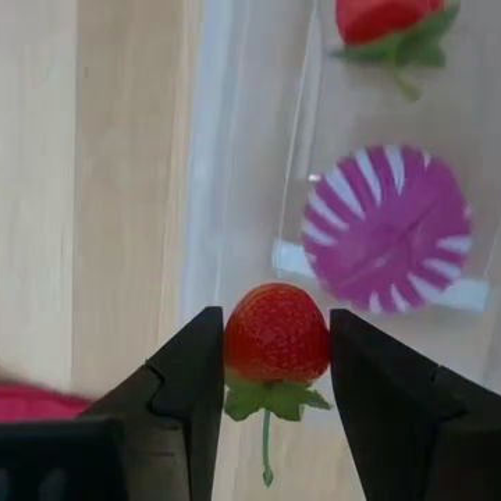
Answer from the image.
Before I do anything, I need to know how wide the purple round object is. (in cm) 4.9 cm.
